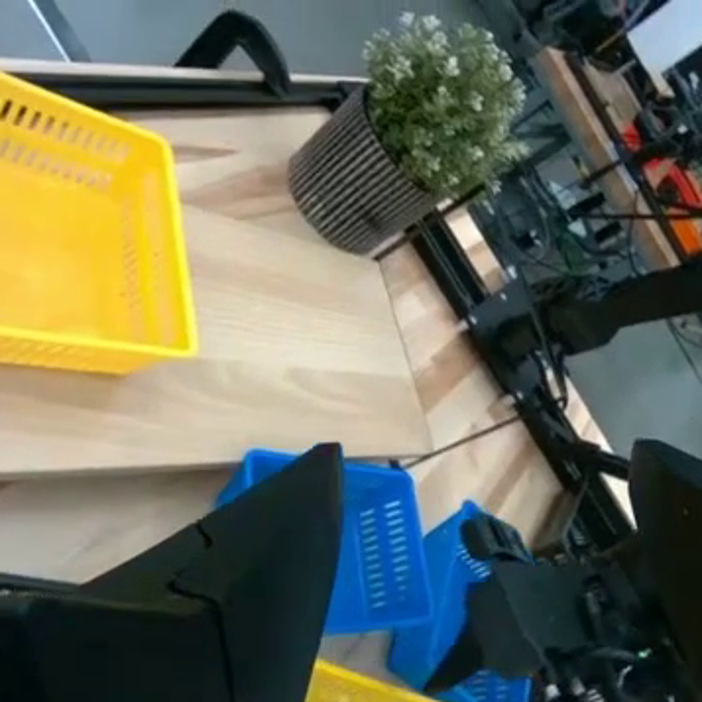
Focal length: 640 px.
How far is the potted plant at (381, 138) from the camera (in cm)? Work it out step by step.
Physical size ≈ 24.1 cm
Edge pixels: (293, 195), (508, 57)
Apparent size = √((508 − 293)² + (195 − 57)²) = 255 px
Distance = focal length × physical size / apparent size = 640 × 24.1 / 255 = 60.5 cm
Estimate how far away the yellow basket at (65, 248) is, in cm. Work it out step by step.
Physical size ≈ 15.0 cm
Edge pixels: (69, 367), (75, 102)
Apparent size = √((75 − 69)² + (367 − 102)²) = 265 px
Distance = focal length × physical size / apparent size = 640 × 15.0 / 265 = 36.2 cm
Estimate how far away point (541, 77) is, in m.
1.90
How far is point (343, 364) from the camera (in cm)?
52.4
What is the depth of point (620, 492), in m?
0.90
